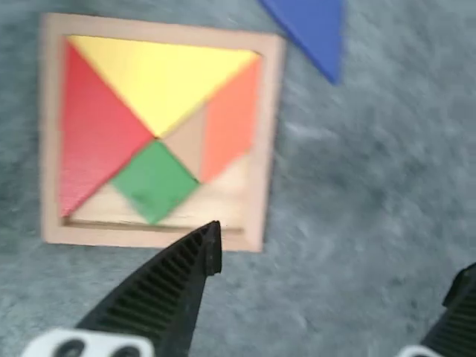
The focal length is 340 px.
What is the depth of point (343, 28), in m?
0.19
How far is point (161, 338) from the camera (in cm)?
7.8
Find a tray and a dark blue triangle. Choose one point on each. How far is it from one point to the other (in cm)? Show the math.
Tray: at (262, 149), depth: about 19.2 cm
Dark blue triangle: at (312, 25), depth: about 18.7 cm
Difference in the image plane: about 7.3 cm
Depth difference = 19.2 - 18.7 = 0.5 cm
Total distance = sqrt(difference in the image plane^2 + depth difference^2) = sqrt(7.3^2 + 0.5^2) = 7.3 cm
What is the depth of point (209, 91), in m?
0.19
